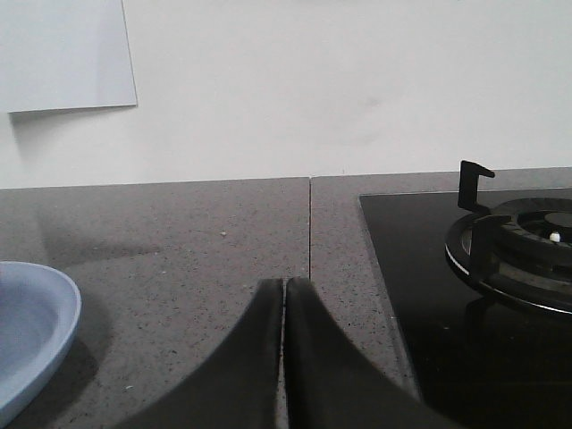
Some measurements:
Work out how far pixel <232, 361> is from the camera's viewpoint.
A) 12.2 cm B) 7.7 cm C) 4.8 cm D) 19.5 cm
B
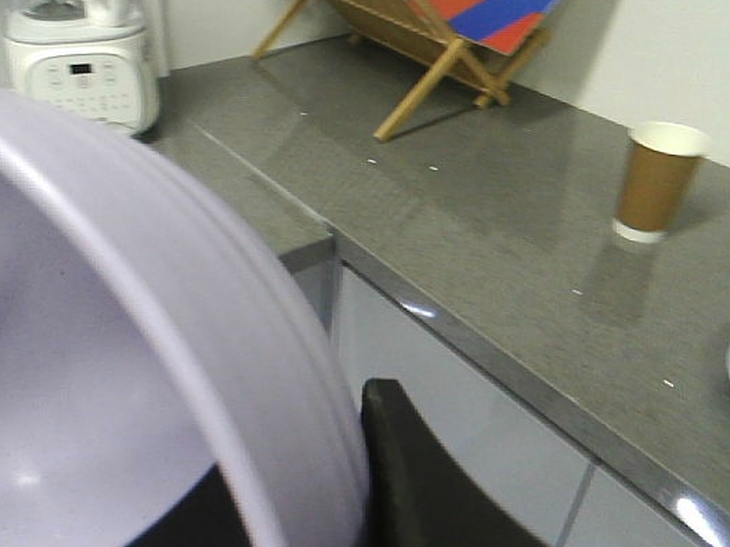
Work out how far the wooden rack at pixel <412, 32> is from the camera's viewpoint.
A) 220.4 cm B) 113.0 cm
B
